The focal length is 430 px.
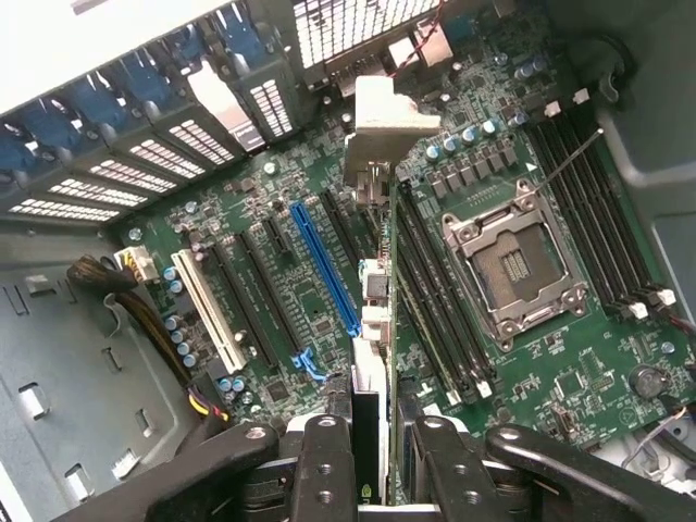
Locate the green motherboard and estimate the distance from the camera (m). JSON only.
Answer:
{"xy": [272, 325], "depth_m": 0.288}

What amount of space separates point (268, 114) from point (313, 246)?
8.6 cm

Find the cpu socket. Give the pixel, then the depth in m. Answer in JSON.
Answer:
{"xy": [512, 265], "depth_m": 0.288}

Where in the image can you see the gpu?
(373,315)

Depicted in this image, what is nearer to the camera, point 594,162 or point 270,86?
point 270,86

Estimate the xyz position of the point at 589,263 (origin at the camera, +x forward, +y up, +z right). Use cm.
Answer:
(28.8, 0.2, 16.5)

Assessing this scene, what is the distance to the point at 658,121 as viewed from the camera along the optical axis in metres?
0.247

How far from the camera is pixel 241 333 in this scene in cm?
28.0

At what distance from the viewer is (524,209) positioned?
28.3cm

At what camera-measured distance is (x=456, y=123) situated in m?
0.284

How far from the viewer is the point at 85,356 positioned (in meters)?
0.213

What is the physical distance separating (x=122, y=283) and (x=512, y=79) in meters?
0.274

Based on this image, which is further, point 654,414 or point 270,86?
point 654,414

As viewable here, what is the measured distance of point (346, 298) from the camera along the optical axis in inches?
11.17

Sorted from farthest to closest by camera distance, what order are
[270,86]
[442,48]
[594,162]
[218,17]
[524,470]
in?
[594,162], [442,48], [270,86], [218,17], [524,470]

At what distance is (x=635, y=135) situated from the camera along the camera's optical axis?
26.9 centimetres

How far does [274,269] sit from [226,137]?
0.092m

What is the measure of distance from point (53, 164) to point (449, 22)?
23.8 cm

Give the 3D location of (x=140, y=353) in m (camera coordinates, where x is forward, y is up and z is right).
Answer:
(0.260, -0.054, -0.126)

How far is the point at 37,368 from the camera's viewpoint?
0.593 feet
